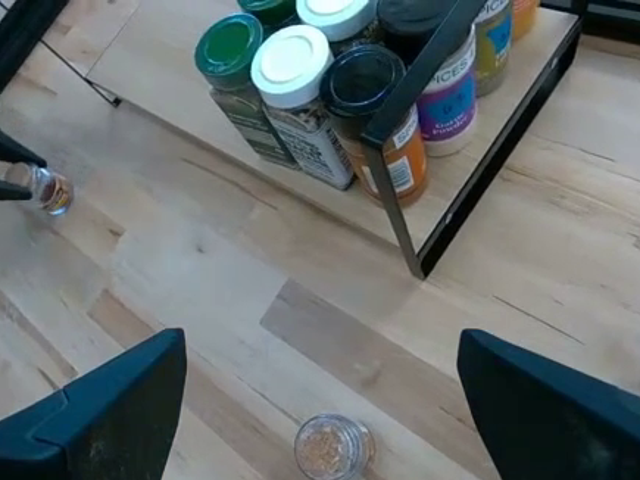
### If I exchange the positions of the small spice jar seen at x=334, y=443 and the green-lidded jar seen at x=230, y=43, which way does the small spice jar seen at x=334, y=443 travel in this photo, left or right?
left

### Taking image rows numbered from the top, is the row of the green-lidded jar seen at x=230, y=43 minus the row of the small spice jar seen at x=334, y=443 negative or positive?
negative

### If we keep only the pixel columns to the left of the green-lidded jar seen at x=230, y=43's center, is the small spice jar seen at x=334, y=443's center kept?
no

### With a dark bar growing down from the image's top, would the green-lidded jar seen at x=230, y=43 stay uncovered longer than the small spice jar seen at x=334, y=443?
no

